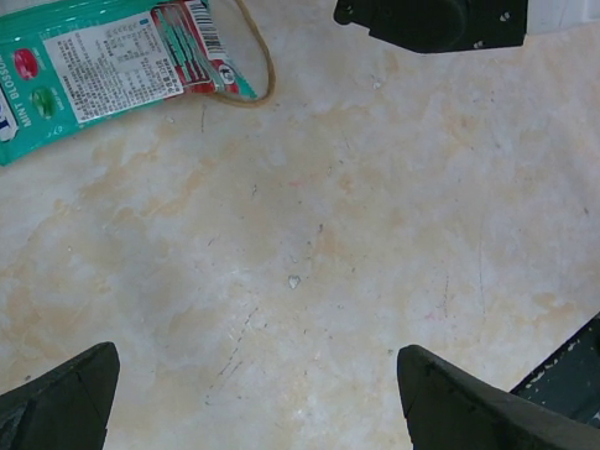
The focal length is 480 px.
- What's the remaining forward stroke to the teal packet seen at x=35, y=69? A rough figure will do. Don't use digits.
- Seven inches
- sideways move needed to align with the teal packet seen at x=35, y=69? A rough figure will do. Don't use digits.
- Left: five inches
